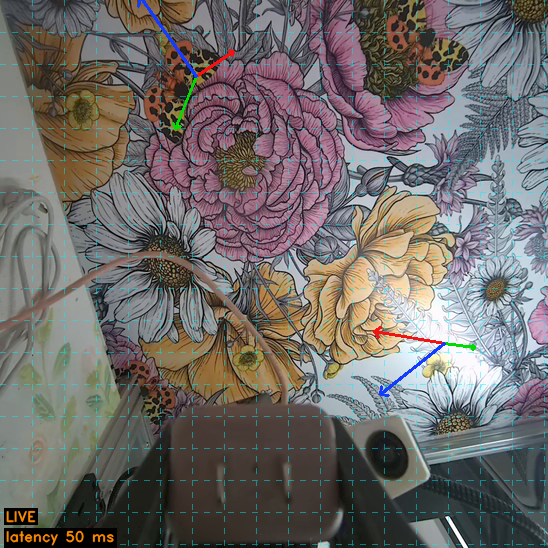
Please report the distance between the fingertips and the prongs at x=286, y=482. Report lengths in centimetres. 2.3 cm
